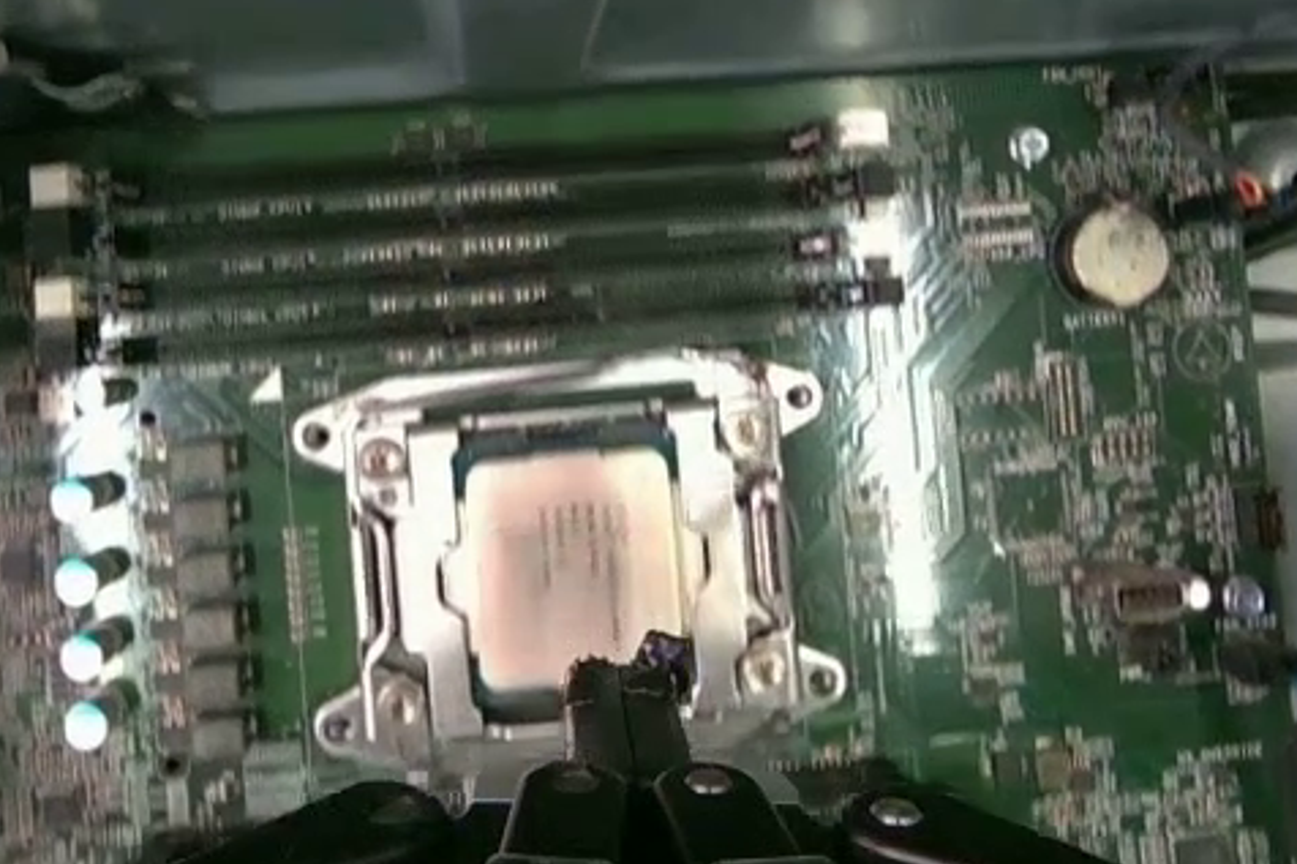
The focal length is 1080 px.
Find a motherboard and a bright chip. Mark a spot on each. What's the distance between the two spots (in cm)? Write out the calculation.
Motherboard: at (216, 467), depth ≈ 20.4 cm
Bright chip: at (573, 530), depth ≈ 20.5 cm
Gap in the image plane ≈ 6.8 cm
Depth gap = 20.5 - 20.4 = 0.1 cm
Distance = sqrt(gap in the image plane^2 + depth gap^2) = sqrt(6.8^2 + 0.1^2) = 6.8 cm
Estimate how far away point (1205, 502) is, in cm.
22.1
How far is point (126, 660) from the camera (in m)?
0.21
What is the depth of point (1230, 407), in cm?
22.2
